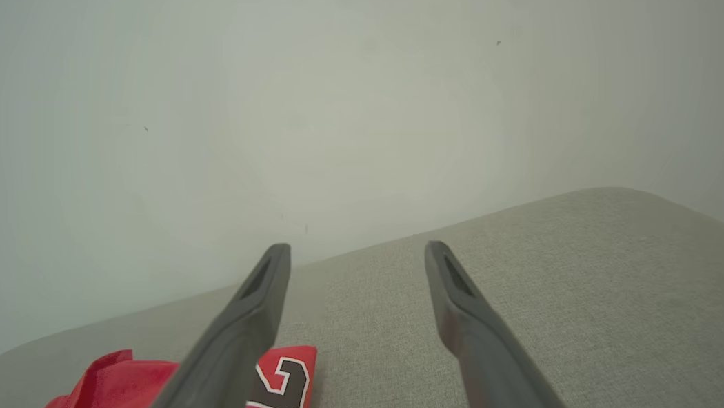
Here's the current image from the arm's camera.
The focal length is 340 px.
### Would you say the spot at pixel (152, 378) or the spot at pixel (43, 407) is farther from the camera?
The spot at pixel (43, 407)

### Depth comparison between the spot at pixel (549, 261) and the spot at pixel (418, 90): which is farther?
The spot at pixel (418, 90)

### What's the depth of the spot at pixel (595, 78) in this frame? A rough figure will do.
0.53 m

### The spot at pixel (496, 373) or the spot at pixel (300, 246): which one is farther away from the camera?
The spot at pixel (300, 246)

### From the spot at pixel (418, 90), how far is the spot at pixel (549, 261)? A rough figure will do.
0.34 m

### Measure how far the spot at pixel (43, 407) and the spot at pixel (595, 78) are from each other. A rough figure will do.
0.83 m

